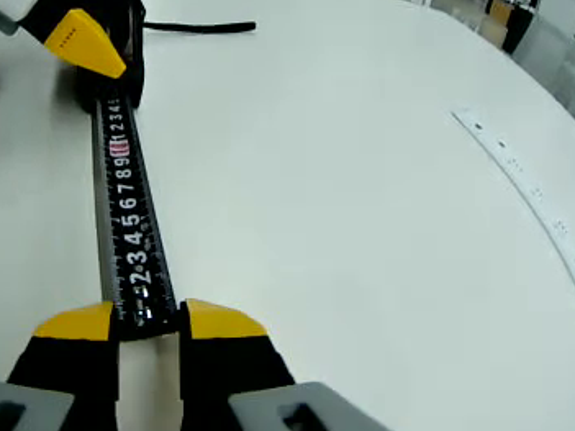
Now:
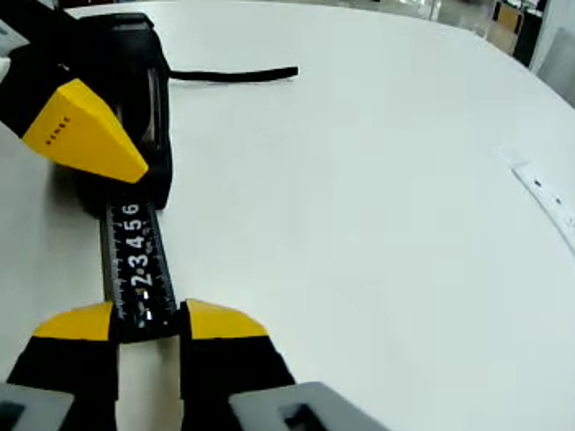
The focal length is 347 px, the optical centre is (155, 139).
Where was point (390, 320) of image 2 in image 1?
[314, 190]
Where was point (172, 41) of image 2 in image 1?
[154, 4]
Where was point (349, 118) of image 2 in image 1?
[296, 61]
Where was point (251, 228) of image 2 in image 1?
[203, 122]
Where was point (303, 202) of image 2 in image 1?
[247, 110]
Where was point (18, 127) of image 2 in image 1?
[42, 36]
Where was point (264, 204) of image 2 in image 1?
[215, 109]
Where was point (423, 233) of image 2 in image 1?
[350, 140]
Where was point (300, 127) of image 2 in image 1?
[252, 64]
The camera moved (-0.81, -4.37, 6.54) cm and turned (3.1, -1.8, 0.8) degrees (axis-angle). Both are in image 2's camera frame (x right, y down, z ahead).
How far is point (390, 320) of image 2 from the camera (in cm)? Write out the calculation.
Match in image 1: (314, 190)
Lens distortion: too large to triangulate
Estimated depth ≈ 11.5 cm
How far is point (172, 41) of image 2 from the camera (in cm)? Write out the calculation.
Match in image 1: (154, 4)
Lens distortion: too large to triangulate
Estimated depth ≈ 36.1 cm
